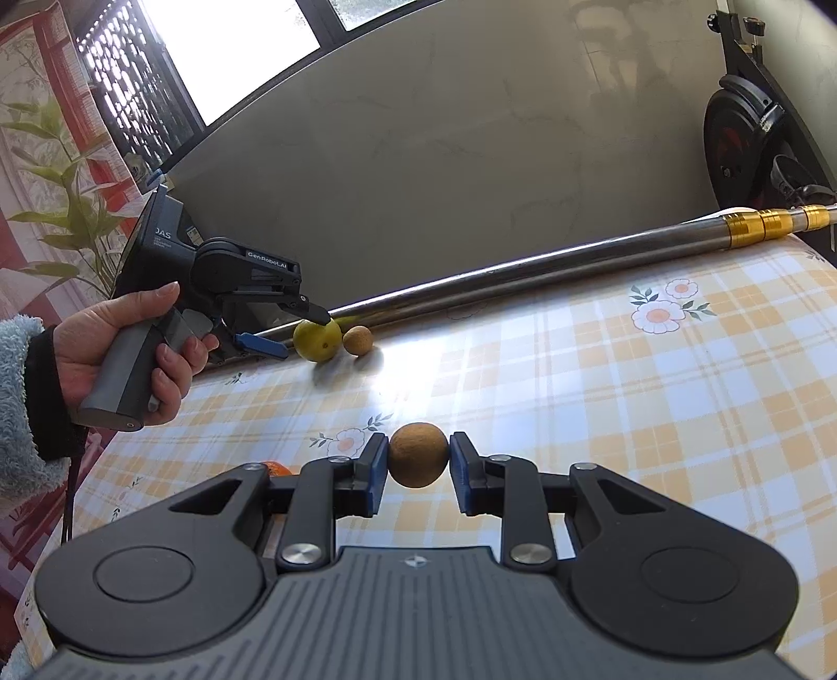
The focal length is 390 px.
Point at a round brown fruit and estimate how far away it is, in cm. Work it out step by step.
Pixel: (417, 454)
Edge pixels: (418, 422), (418, 488)
Span in pixels = 488 - 422 = 66 px
Real span ≈ 2.2 cm
Distance from the camera = focal length · real span / span in pixels = 390 · 2.2 / 66 = 13.0 cm
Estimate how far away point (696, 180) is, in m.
0.985
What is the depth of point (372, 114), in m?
1.132
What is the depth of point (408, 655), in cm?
3.6
